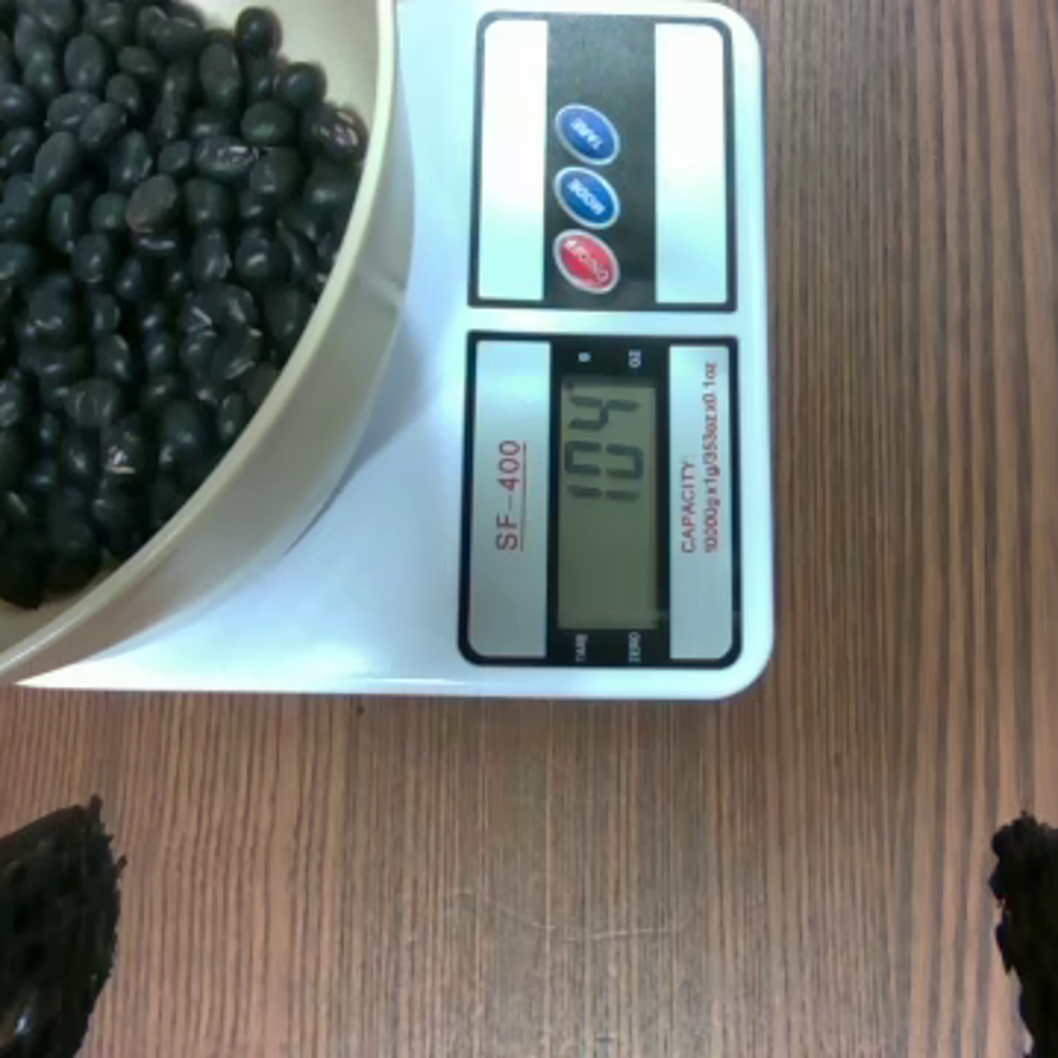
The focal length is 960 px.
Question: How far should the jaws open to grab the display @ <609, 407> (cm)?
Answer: Around 2.0 cm.

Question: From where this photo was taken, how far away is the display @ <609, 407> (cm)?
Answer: Around 19.6 cm.

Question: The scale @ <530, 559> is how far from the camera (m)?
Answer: Around 0.191 m.

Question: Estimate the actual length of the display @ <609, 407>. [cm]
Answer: Around 5.2 cm.

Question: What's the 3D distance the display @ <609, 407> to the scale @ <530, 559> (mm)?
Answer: Around 35 mm.

